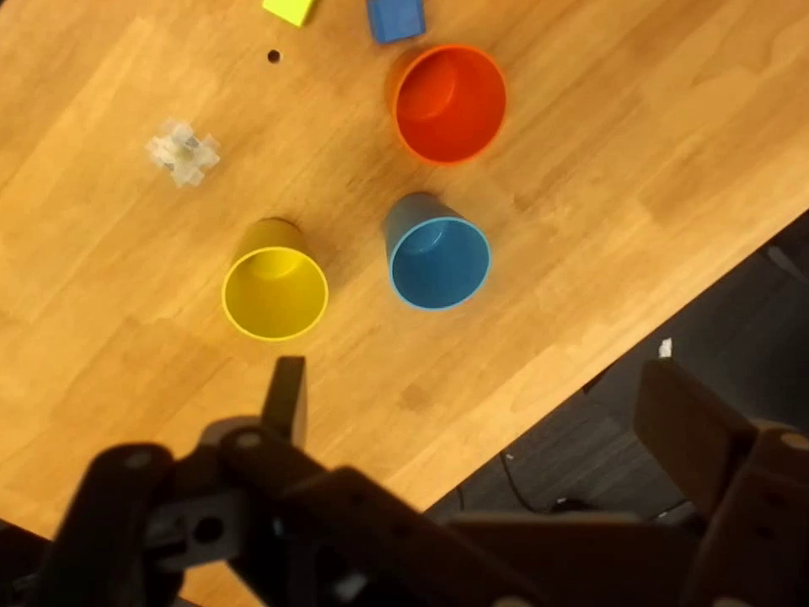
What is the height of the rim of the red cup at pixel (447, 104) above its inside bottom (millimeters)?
around 78 millimeters
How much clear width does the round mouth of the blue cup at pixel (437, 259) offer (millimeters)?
around 73 millimeters
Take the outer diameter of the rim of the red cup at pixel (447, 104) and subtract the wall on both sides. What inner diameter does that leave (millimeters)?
around 72 millimeters
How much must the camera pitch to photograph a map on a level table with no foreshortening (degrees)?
around 32 deg
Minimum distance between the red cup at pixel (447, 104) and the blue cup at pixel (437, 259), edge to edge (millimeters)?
around 33 millimeters
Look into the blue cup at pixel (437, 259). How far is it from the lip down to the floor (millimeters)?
around 82 millimeters
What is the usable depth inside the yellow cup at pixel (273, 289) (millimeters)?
around 81 millimeters
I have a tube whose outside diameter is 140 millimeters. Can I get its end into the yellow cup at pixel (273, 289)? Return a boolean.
false
